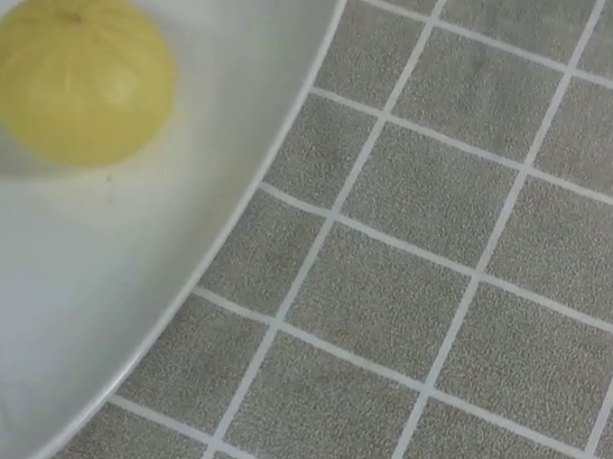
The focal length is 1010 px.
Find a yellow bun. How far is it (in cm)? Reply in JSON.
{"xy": [76, 52], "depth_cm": 28.6}
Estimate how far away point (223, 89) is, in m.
0.33
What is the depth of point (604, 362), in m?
0.29
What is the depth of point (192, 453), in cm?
28.7
